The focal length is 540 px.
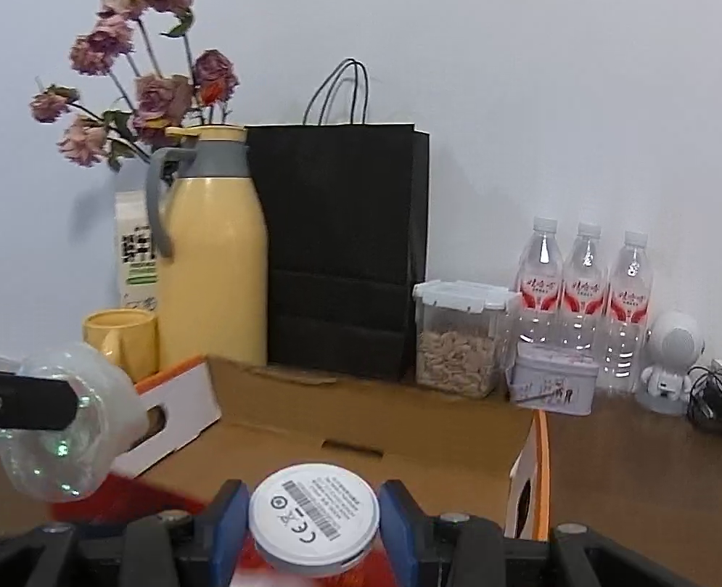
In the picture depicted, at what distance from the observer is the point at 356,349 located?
27.21 inches

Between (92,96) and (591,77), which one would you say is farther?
(92,96)

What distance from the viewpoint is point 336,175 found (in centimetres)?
67.9

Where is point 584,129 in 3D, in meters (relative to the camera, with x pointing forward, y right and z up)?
(0.671, 0.305, 0.230)

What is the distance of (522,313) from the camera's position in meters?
0.683

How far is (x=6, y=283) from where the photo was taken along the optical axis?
1047 mm

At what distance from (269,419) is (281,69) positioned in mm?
550

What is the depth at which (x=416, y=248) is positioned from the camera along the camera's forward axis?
2.238 feet

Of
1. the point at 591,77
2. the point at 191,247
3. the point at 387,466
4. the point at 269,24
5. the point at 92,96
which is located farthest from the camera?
the point at 92,96

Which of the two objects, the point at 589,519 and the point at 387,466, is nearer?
the point at 589,519

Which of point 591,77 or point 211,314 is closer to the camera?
point 211,314

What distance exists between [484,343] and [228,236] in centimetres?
31.9

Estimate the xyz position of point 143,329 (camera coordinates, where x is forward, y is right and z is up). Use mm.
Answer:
(608, -259, -38)

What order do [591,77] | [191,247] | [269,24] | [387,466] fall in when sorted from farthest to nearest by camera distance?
[269,24]
[591,77]
[191,247]
[387,466]

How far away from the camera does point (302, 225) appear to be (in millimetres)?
706

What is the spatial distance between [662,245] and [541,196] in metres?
0.183

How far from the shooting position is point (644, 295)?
2.077 feet

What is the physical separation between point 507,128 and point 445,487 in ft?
1.631

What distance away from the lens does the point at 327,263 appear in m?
0.698

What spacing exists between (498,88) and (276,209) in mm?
352

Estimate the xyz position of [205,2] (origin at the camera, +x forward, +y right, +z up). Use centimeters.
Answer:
(80.1, -24.9, 50.7)

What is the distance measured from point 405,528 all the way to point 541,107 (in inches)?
27.52

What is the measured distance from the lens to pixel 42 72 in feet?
3.044
